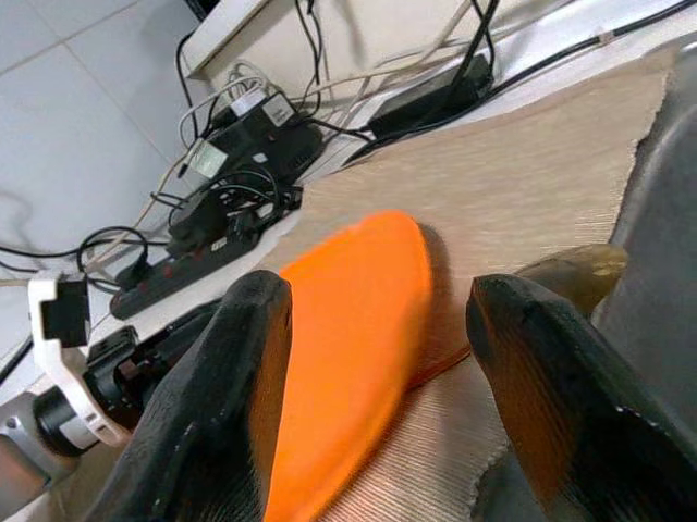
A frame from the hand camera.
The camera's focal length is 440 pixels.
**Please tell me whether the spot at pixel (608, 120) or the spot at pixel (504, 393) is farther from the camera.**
The spot at pixel (608, 120).

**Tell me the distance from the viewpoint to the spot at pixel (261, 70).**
698 mm.

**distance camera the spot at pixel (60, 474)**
285 mm.

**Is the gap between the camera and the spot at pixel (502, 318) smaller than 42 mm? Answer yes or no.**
No.

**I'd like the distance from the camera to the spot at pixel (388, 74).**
545 mm.

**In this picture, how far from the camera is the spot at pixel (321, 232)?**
428 mm.

